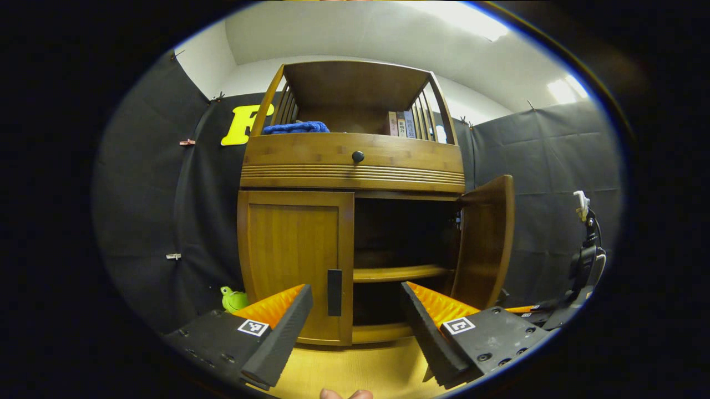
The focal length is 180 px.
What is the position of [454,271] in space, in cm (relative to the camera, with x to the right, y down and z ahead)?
(25.9, 20.2, 37.5)

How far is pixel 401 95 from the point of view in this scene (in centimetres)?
66.1

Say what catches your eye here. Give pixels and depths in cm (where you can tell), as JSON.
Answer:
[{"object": "stand", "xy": [585, 260]}, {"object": "blue cloth", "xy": [295, 128], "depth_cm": 43.7}, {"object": "dark vertical handle", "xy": [334, 292], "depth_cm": 34.2}, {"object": "wooden shoe cabinet", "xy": [355, 160], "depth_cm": 37.8}, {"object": "green toy", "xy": [233, 299], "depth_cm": 43.1}]

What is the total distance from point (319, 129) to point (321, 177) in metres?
0.17

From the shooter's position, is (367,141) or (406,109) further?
(406,109)

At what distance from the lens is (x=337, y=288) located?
1.125 ft

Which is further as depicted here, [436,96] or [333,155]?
[436,96]

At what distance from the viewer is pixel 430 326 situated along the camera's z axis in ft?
0.23

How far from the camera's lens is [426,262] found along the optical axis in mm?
468

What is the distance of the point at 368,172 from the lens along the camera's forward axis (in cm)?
39.0

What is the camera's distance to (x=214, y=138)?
735mm

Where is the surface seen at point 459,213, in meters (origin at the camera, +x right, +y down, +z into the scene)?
(0.269, 0.031, 0.397)

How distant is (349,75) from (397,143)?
465 millimetres

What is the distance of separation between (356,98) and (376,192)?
641 millimetres

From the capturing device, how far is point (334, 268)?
382 millimetres

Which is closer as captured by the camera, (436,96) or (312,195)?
(312,195)

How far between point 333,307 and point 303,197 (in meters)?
0.29

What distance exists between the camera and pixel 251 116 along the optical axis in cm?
80.0
